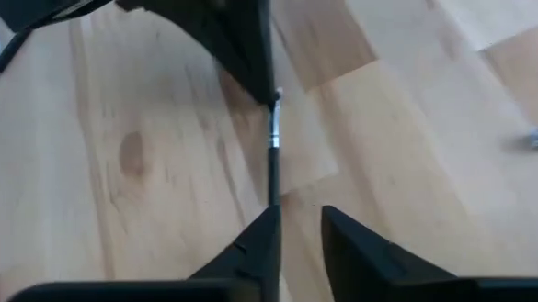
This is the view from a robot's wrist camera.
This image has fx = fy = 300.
tool tip to the handle located at (273, 157) (cm): 5
